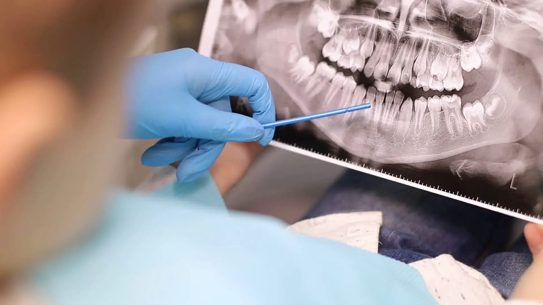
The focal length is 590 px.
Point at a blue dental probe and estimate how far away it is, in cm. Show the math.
Position in the image: (316, 115)
Edge pixels: (262, 125), (371, 106)
Apparent size = √((371 - 262)² + (125 - 106)²) = 111 px
Real size ≈ 9.3 cm
Depth = focal length · real size / apparent size = 590 · 9.3 / 111 = 49.4 cm
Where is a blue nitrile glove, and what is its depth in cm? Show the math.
Position in the image: (195, 108)
Edge pixels: (127, 106), (274, 111)
Apparent size = √((274 - 127)² + (111 - 106)²) = 147 px
Real size ≈ 11.4 cm
Depth = focal length · real size / apparent size = 590 · 11.4 / 147 = 45.8 cm
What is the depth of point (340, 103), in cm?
51.2
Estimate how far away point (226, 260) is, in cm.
33.2
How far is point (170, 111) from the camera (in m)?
0.446
